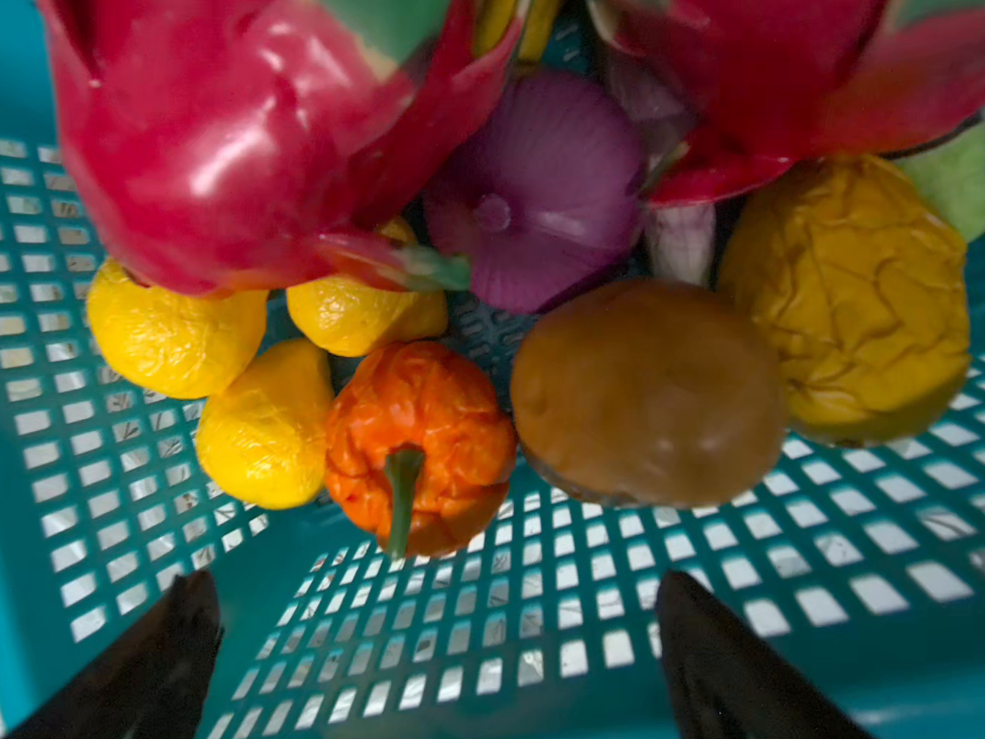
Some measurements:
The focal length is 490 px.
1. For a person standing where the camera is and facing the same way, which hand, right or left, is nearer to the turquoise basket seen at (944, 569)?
right
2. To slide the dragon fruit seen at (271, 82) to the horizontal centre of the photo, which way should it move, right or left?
right
